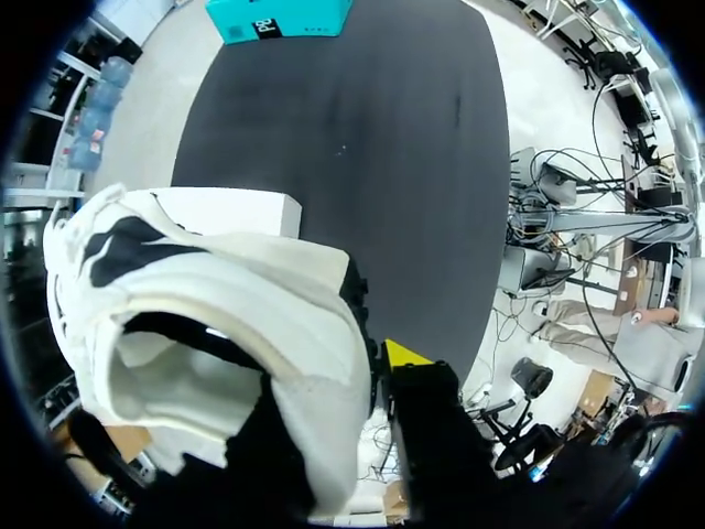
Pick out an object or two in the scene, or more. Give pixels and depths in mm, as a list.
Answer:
- shoe [221,320]: 66 mm

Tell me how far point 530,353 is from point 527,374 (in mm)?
212

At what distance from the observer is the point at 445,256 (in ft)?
1.329

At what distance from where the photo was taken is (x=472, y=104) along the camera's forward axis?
0.373 metres

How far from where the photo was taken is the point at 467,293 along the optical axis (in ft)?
1.371

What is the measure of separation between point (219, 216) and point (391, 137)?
0.312 meters

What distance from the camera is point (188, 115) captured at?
333 mm

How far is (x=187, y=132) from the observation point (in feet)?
1.109

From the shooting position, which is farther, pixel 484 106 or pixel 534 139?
pixel 534 139

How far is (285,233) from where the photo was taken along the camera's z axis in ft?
0.893

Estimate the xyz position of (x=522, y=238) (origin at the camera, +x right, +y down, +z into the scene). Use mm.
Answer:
(870, -113, 991)

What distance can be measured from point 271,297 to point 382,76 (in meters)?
0.475

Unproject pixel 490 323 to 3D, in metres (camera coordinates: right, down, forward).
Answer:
(0.849, 0.401, 1.260)

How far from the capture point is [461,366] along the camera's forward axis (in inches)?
17.27

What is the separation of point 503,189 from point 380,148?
27.1 cm

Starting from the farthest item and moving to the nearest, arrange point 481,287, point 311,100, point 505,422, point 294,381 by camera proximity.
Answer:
point 505,422 > point 481,287 > point 311,100 > point 294,381

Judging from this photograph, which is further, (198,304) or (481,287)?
(481,287)

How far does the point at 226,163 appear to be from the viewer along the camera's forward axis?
35.6cm
